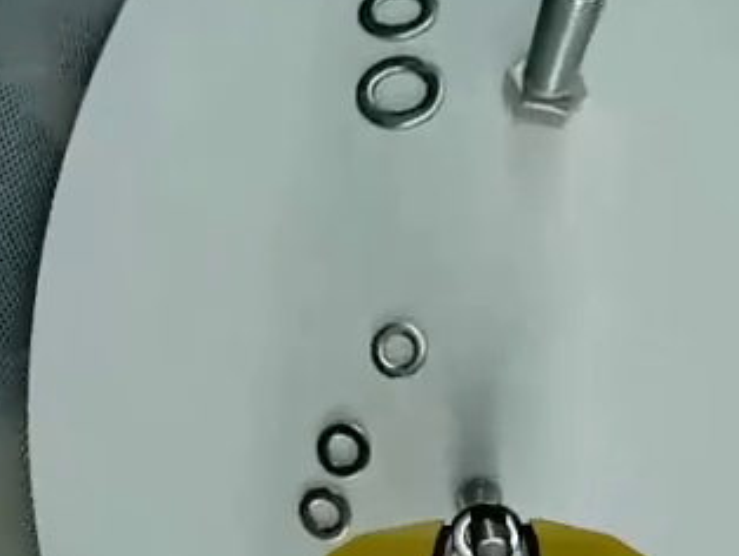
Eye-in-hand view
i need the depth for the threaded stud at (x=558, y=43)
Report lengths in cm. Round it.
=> 14 cm.
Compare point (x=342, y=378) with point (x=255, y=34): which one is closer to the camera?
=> Point (x=342, y=378).
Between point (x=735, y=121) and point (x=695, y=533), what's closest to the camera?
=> Point (x=695, y=533).
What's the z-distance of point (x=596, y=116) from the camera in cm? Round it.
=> 18 cm.
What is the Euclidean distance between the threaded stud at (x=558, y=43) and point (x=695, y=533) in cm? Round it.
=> 19 cm.
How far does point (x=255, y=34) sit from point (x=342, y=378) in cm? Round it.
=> 17 cm.
